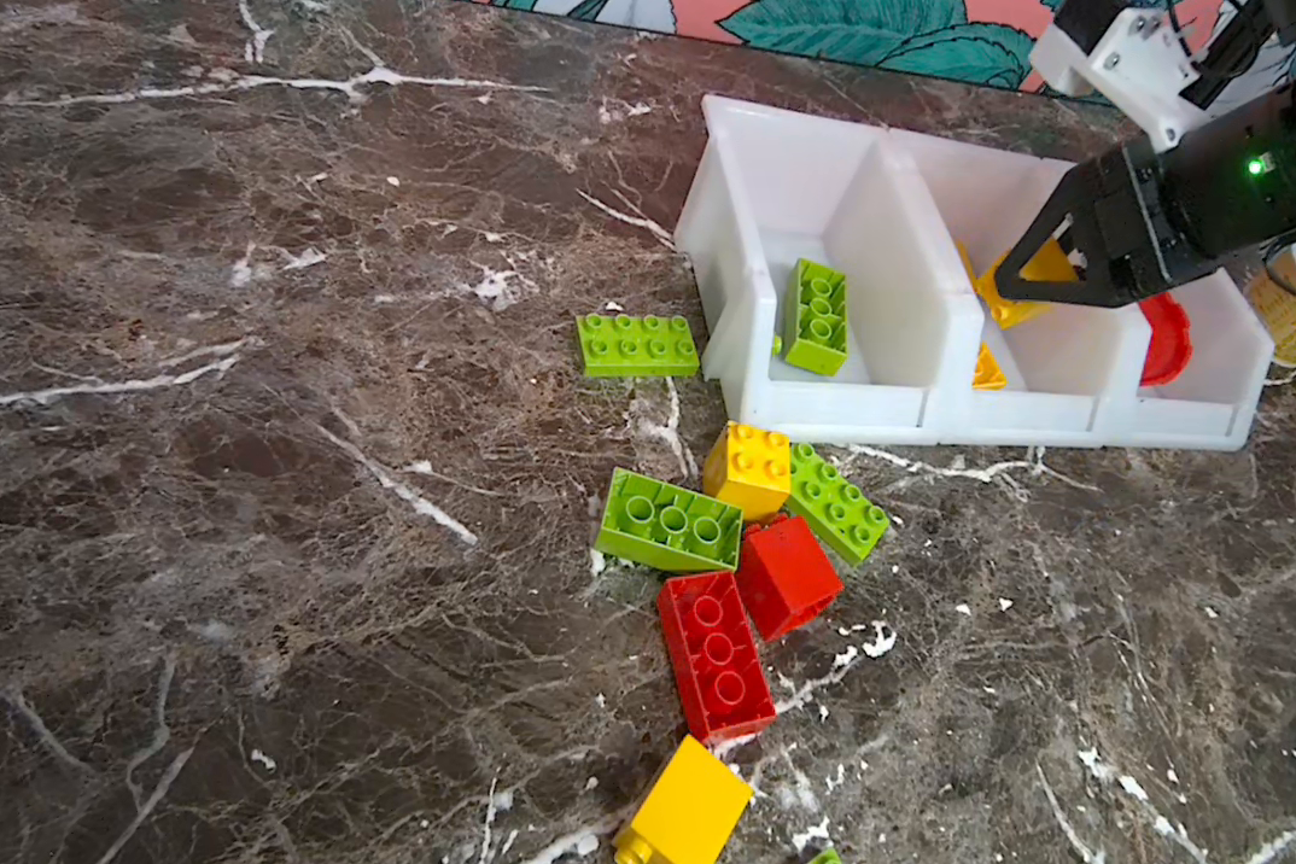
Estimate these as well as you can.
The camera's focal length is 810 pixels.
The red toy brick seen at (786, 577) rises 31 millimeters from the tabletop.
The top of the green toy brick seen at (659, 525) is 23 millimeters above the tabletop.
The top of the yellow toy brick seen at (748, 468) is 40 millimeters above the tabletop.
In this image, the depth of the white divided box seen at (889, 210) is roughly 471 millimeters.
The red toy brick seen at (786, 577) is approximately 44 millimeters in width.
